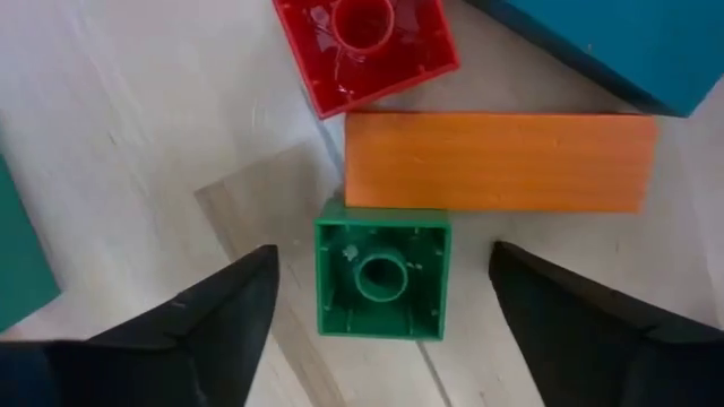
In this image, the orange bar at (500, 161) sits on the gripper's right.
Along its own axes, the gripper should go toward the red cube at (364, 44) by 1.0 cm left and 6.0 cm up.
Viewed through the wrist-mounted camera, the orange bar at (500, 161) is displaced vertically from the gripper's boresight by 3.4 cm up.
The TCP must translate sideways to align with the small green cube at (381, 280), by 0.5 cm left.
